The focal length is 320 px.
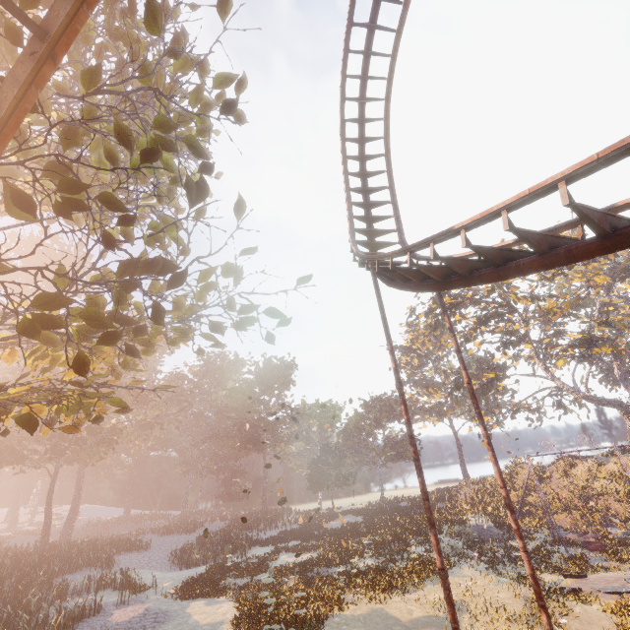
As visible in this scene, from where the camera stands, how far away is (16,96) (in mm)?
3004

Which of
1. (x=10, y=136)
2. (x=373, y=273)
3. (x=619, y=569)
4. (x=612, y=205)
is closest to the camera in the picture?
(x=10, y=136)

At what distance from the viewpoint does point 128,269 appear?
637 centimetres

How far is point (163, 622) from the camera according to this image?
15766 mm

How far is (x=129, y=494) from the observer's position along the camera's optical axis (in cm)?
6731

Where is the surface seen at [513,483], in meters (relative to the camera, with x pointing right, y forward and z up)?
(23.38, 37.12, -19.90)

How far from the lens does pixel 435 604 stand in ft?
46.5

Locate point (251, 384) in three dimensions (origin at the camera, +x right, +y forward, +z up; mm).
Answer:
(-11445, 56781, -12510)

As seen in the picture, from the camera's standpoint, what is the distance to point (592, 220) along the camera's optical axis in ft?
15.8

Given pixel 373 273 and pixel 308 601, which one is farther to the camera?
pixel 308 601

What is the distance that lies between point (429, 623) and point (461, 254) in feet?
50.5

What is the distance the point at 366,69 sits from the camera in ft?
47.1

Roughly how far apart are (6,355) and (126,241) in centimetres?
902

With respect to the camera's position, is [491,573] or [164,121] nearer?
[164,121]

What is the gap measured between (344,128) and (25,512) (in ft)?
358

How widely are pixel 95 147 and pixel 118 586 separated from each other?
29.8m

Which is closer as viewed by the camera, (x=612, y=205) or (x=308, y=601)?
(x=612, y=205)

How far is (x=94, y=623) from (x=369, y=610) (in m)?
14.6

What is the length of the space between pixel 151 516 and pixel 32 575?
43.0 metres

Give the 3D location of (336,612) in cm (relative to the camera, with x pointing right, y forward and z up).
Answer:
(98, 1457, -1377)

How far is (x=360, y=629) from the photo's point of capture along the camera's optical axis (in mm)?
13070

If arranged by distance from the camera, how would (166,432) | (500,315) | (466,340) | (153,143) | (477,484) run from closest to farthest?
(153,143)
(500,315)
(466,340)
(477,484)
(166,432)

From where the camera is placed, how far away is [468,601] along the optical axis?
567 inches
